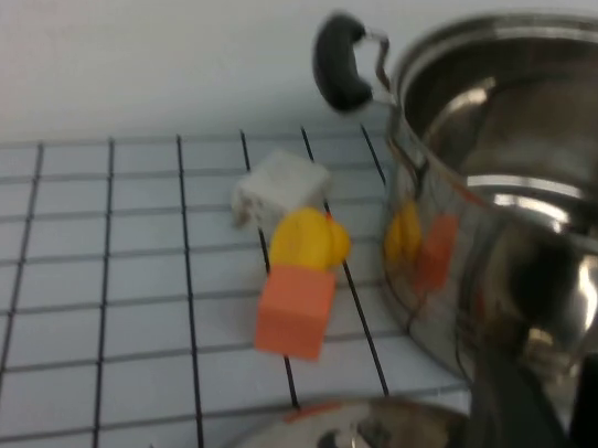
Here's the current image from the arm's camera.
Prompt: If I drew a straight line from the point at (391, 188) to the point at (135, 20), how long would it be? Give it in cm. Just the number.
Response: 23.3

Prompt: How far away does the point at (103, 411) sit from the point where this was shot? Give it in cm. Just the number.
Response: 32.9

Prompt: Give me the difference in range between the point at (349, 339) and the point at (510, 309), the first being farther. Give it in cm. Just the number.
Response: 6.7

Prompt: How far back from the lens is the point at (391, 188)? Give it in cm. Just the number.
Response: 36.9

Prompt: Is distance camera to the point at (244, 92) smaller than 30 cm?
Response: no

Prompt: Distance between the point at (103, 411) and the point at (589, 64) please
Give it in cm. Just the number.
Response: 35.8

